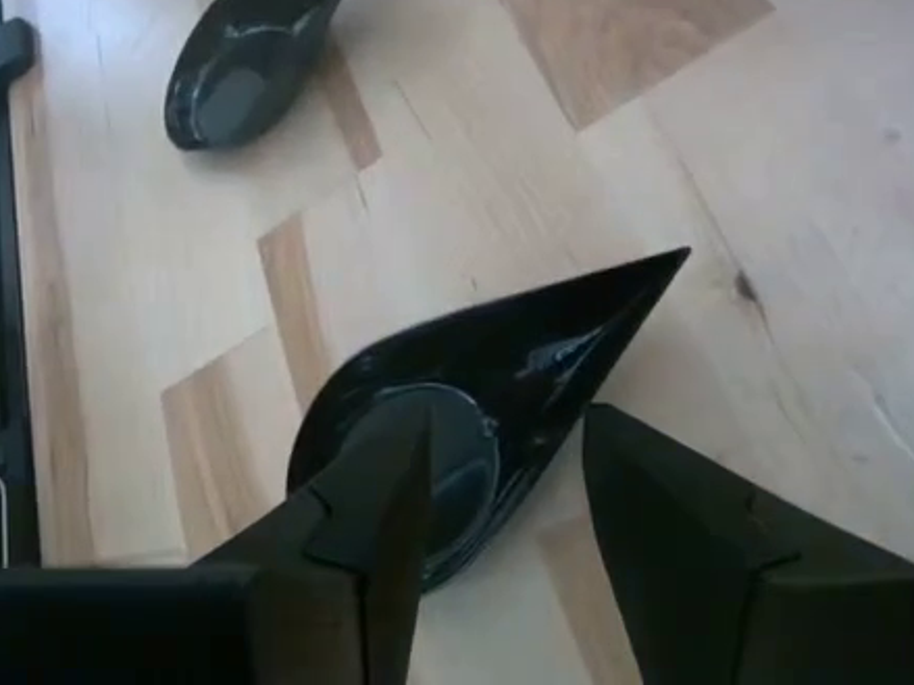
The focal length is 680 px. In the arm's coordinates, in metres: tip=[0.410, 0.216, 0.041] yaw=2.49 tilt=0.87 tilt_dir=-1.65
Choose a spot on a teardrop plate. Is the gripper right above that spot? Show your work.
Teardrop plate: pixel (486, 404)
Going straight down, the gripper lands at: (547, 440)
Offset right in the picture ≈ -0.012 m
Offset up in the picture ≈ 0.007 m
Picture right, in the arm's axes = (cos(yaw), sin(yaw)) = (cos(2.49), sin(2.49)) = (-0.795, 0.606)
Picture up, in the arm's axes = (-sin(yaw), cos(yaw)) = (-0.606, -0.795)
Move = offset right × picture right + offset up × picture up = -0.012 × (-0.795, 0.606) + 0.007 × (-0.606, -0.795) = (0.005, -0.013) m
Target = tip + move = (0.410, 0.216) + (0.005, -0.013) = (0.415, 0.203) m
Length of the move = √(0.005² + (-0.013)²) = 0.014 m
Lined up (within 0.02 m)? 0.014 < 0.02, so yes
